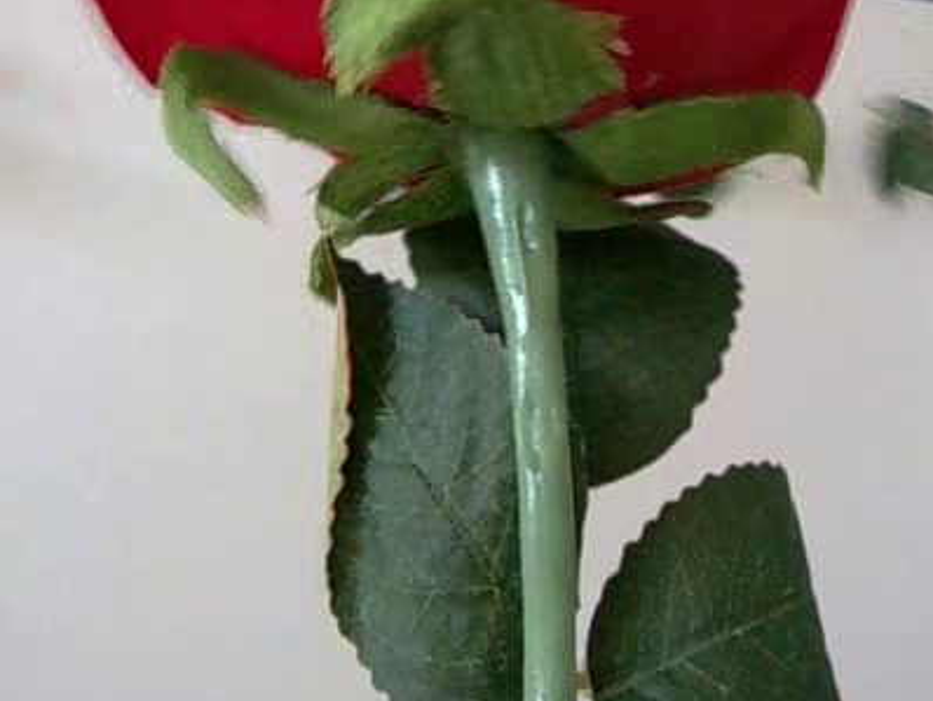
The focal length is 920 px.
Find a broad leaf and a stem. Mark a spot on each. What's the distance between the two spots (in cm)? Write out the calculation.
Broad leaf: at (716, 631), depth: about 9.5 cm
Stem: at (509, 188), depth: about 8.8 cm
Difference in the image plane: about 5.0 cm
Depth difference = 9.5 - 8.8 = 0.7 cm
Total distance = sqrt(difference in the image plane^2 + depth difference^2) = sqrt(5.0^2 + 0.7^2) = 5.0 cm
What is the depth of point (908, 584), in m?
0.51
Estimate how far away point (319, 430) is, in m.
0.38
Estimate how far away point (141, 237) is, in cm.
36.4
